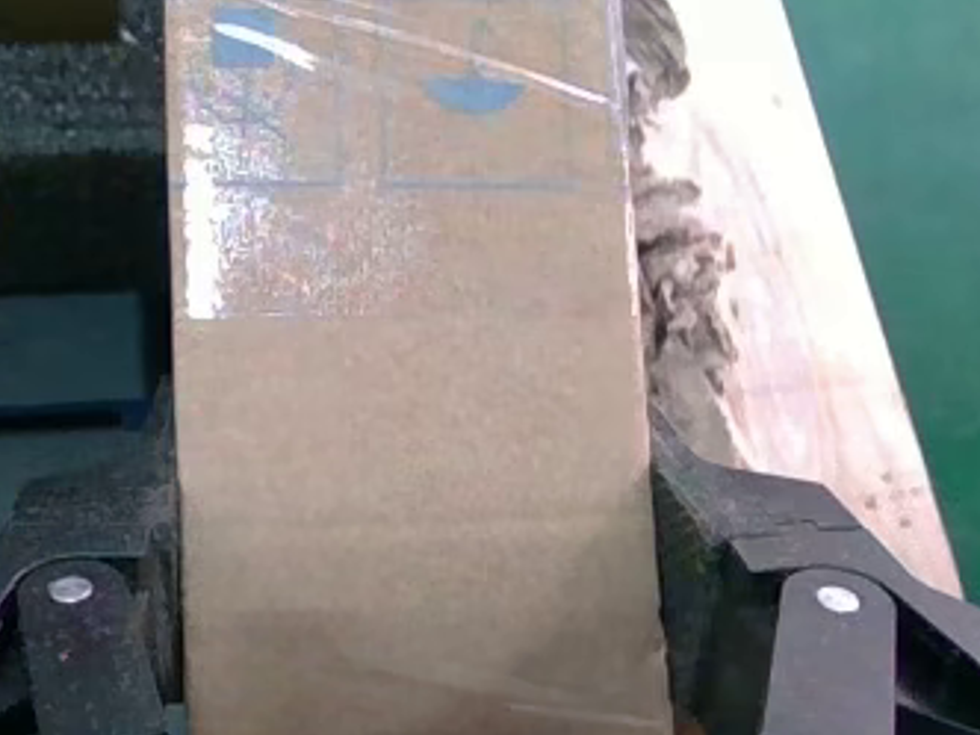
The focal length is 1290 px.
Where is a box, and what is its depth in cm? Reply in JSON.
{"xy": [411, 444], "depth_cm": 14.0}
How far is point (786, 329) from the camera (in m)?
1.101
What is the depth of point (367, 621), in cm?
13.8
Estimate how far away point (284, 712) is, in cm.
13.6
